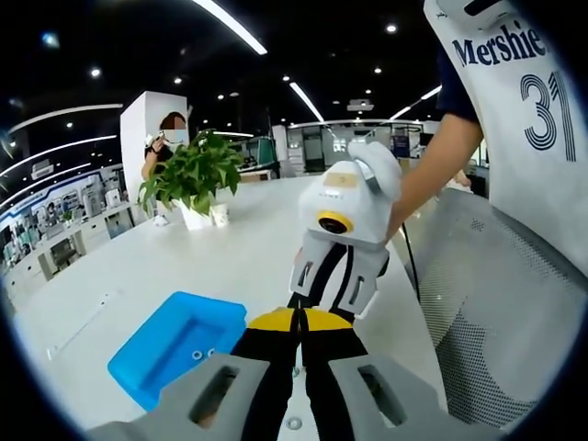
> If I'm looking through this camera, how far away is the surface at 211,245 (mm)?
501
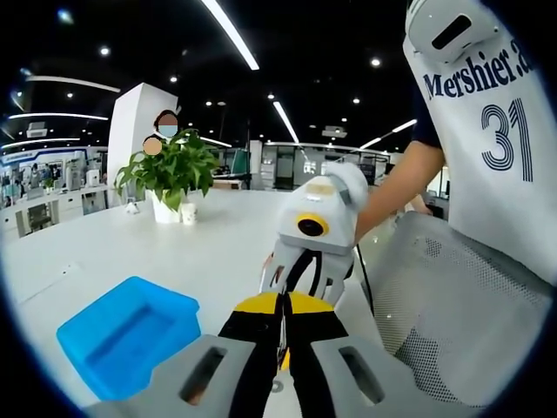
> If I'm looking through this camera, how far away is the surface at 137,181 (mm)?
500
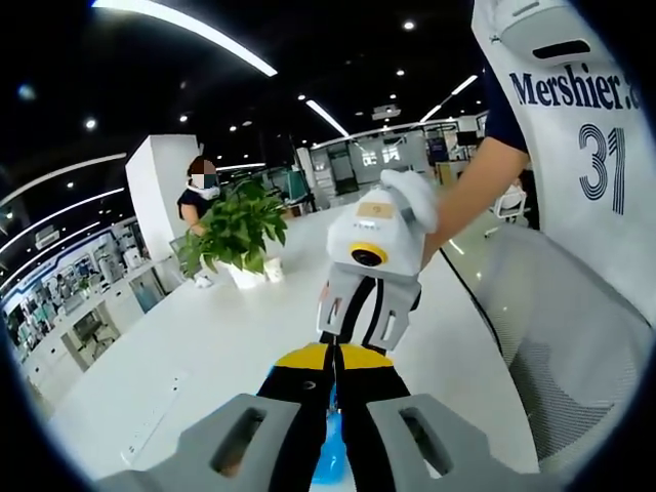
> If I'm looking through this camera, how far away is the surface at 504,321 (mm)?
1056
